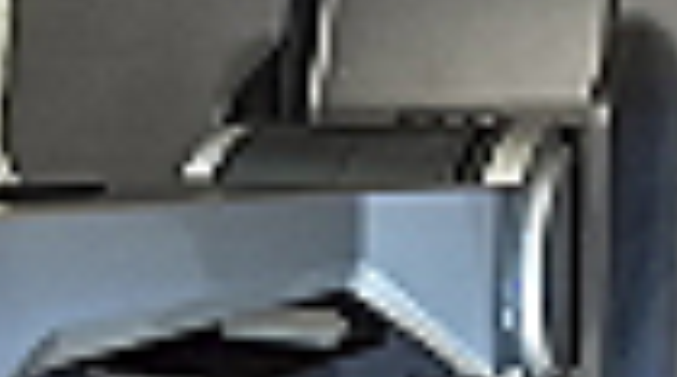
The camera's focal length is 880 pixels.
**Question:** So how far away from us is the spot at 420,14 in this picture? In cm, please.
**Answer:** Along the camera's viewing axis, the spot at 420,14 is 49.8 centimetres out.

**Question:** How far is the spot at 323,82 from where the picture was taken? In cm, please.
**Answer:** The spot at 323,82 lies at roughly 52.5 centimetres from the camera.

**Question:** Checking: how far is the spot at 469,149 from my camera right now? In cm, please.
**Answer:** In camera coordinates, the spot at 469,149 has a depth of 34.4 centimetres.

**Question:** I'm trying to tell which is farther from the camera, the spot at 120,130 or the spot at 604,265.
**Answer:** Between the spot at 604,265 and the spot at 120,130, the one that lies farther from the camera is the spot at 120,130.

**Question:** What distance is the spot at 633,120 from the camera at? In cm, please.
**Answer:** The distance from the camera to the spot at 633,120 is 37.8 centimetres.

**Question:** dist the spot at 323,82 to the spot at 643,24? In cm, please.
**Answer:** As the crow flies, the spot at 323,82 to the spot at 643,24 is 20.1 centimetres.

